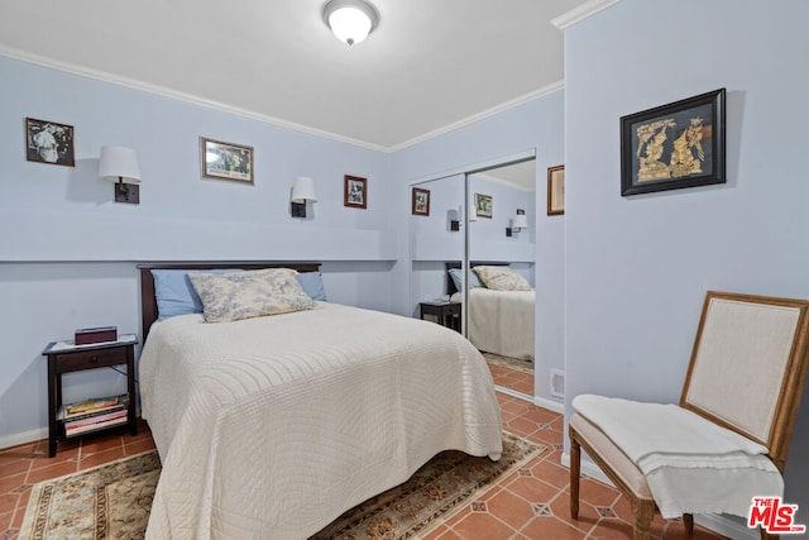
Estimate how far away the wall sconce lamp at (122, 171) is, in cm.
243.6
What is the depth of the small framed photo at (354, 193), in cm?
390.6
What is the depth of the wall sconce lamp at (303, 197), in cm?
335.9
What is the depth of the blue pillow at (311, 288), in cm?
327.0
